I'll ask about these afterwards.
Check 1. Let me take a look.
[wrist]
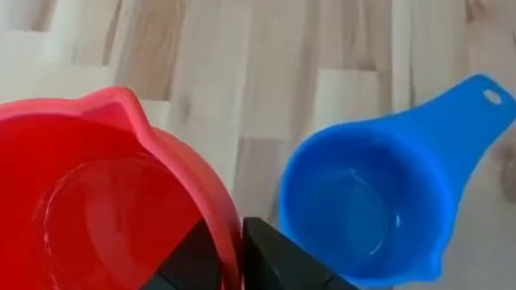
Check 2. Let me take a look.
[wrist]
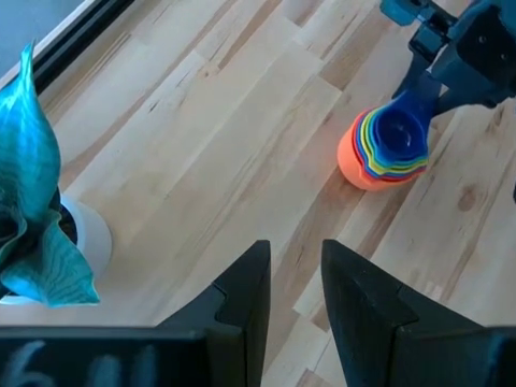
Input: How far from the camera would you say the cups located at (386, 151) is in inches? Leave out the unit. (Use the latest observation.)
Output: 13.5
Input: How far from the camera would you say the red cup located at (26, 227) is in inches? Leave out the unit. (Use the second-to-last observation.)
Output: 4.6
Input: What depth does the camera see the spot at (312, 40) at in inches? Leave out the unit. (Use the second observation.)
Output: 17.4
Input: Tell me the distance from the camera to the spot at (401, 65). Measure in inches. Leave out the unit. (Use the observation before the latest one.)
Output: 11.3
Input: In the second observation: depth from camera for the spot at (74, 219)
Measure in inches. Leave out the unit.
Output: 11.6
